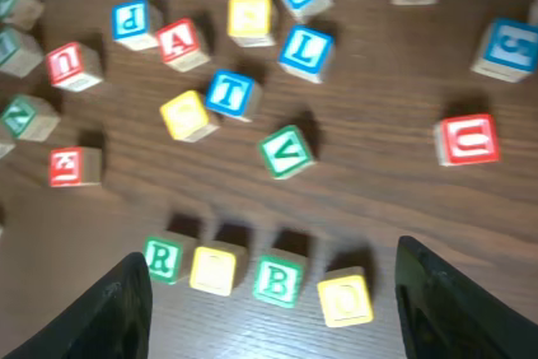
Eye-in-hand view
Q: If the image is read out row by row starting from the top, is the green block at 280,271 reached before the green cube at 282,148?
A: No
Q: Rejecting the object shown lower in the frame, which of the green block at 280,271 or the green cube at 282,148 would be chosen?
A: The green cube
